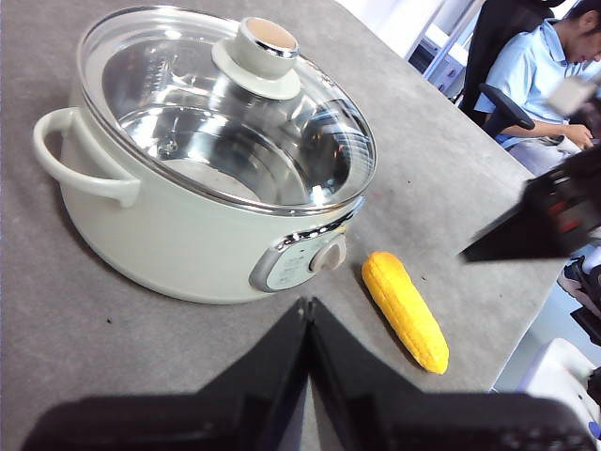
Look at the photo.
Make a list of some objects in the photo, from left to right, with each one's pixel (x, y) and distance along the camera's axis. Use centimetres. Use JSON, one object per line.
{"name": "glass pot lid", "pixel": [139, 40], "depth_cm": 34.5}
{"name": "white electric cooking pot", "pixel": [200, 156], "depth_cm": 44.8}
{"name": "yellow toy vegetable", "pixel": [385, 276], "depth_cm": 44.9}

